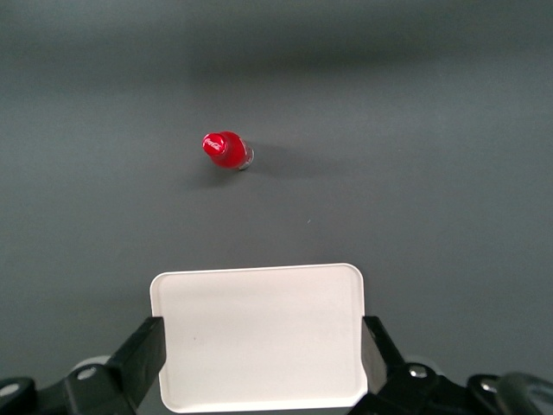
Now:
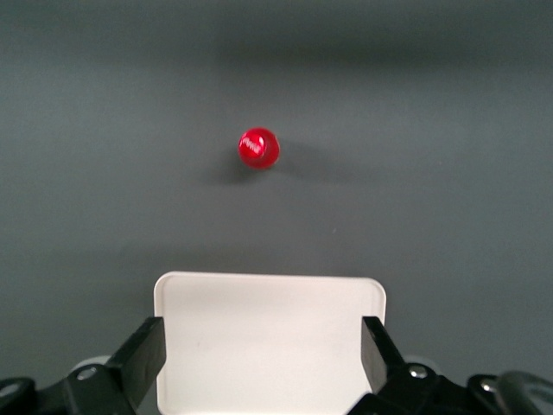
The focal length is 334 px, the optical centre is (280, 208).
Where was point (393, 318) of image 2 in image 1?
[374, 300]
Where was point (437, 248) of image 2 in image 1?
[407, 230]
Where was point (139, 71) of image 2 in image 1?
[122, 95]
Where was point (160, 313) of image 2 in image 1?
[157, 312]
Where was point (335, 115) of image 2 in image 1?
[299, 116]
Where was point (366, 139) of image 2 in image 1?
[330, 135]
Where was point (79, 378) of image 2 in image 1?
on the gripper
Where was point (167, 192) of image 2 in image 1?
[155, 200]
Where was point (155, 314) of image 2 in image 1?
[153, 313]
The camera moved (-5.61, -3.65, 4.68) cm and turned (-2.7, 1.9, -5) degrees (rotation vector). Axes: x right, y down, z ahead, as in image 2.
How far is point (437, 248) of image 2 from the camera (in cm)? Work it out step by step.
In image 1: (407, 230)
Lens distortion: small
With the camera's turn undone = (407, 230) rotated by (2.7, -1.9, 5) degrees = (392, 224)
Disparity in x = 392 − 437 = -45 px
Pixels from centre = 392 − 280 = 112 px
Depth = (focal length × move right − pixels from centre × move ahead) / disparity = (334 × (-5.61) − 112 × 4.68) / (-45) = (-1873.74 − 524.16) / (-45) = -2397.9 / (-45) = 53.3 cm
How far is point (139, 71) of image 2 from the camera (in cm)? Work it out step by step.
In image 1: (122, 95)
Lens distortion: small
With the camera's turn undone = (122, 95) rotated by (2.7, -1.9, 5) degrees = (117, 61)
Disparity in x = 117 − 139 = -22 px
Pixels from centre = 117 − 280 = -163 px
Depth = (focal length × move right − pixels from centre × move ahead) / disparity = (334 × (-5.61) − (-163) × 4.68) / (-22) = (-1873.74 − (-762.84)) / (-22) = -1110.9 / (-22) = 50.5 cm
